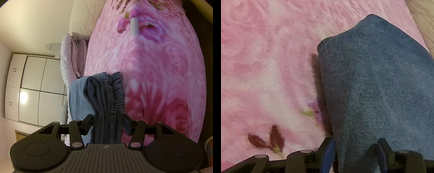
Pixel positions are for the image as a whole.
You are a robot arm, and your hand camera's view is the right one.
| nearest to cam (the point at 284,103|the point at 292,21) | the point at 284,103 |
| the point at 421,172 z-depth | 0.08 m |
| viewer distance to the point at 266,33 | 0.18 m |
